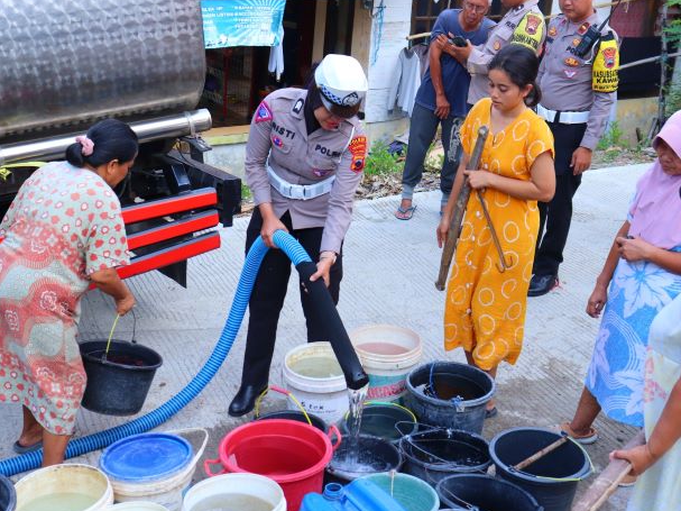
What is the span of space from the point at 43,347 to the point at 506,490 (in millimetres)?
1955

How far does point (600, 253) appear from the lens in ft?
22.2

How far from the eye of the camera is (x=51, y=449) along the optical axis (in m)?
3.53

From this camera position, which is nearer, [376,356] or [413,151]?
[376,356]

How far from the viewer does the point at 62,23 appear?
166 inches

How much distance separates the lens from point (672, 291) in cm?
352

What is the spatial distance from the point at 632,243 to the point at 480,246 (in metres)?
0.72

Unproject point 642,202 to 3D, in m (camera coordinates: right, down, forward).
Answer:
(1.33, -0.23, 3.65)

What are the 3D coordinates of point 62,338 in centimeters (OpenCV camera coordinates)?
(-114, 34, 340)

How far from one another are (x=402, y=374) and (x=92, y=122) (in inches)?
85.8

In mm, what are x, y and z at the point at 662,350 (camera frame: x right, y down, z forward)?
(1036, 307, 2675)

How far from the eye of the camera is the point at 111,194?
3.35 metres

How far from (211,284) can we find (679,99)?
24.3 ft

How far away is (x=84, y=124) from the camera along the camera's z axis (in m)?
4.51

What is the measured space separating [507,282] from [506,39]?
2.51 metres

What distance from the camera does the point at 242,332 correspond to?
5.18m

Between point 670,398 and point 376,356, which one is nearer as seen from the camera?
point 670,398

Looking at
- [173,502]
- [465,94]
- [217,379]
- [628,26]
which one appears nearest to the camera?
[173,502]

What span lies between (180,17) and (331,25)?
4.92m

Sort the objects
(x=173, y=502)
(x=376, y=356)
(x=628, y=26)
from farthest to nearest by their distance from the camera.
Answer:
(x=628, y=26), (x=376, y=356), (x=173, y=502)

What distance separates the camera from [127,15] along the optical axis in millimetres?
4413

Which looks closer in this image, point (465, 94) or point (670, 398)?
point (670, 398)

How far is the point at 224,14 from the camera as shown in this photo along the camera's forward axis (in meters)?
7.65
